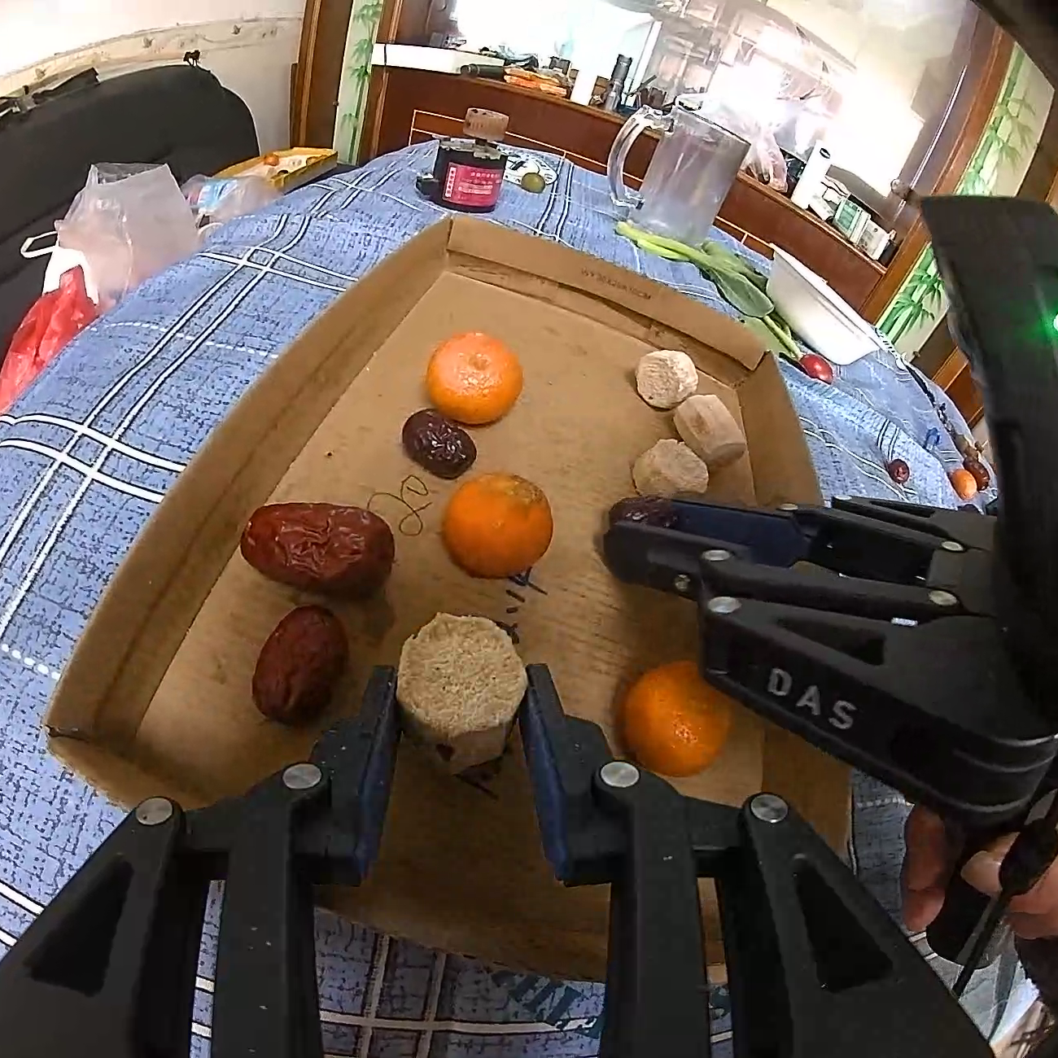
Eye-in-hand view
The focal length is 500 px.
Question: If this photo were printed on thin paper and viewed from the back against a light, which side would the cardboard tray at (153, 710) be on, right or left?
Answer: right

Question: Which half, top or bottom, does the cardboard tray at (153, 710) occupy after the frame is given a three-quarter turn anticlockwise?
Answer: top

